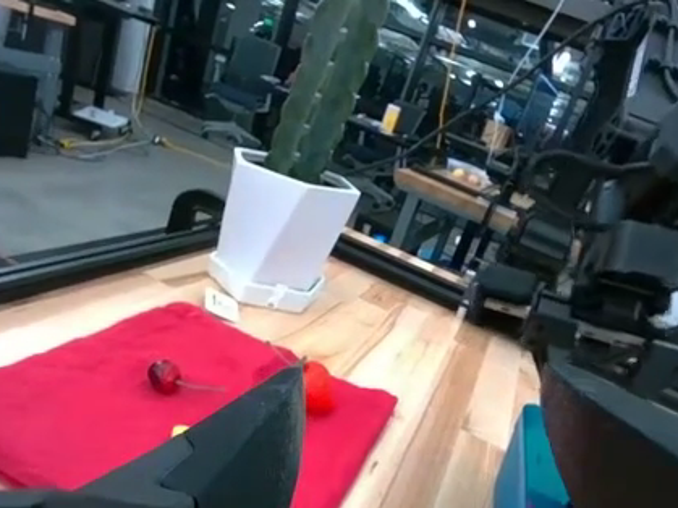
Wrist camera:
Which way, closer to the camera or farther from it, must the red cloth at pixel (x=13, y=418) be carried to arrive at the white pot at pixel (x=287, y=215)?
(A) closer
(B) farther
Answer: B
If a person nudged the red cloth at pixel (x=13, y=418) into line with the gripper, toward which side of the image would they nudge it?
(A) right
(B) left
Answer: A
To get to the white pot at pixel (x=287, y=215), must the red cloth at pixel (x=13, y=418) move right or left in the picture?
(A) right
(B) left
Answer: A
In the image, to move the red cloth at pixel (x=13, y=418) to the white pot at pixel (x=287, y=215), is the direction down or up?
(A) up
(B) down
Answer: A
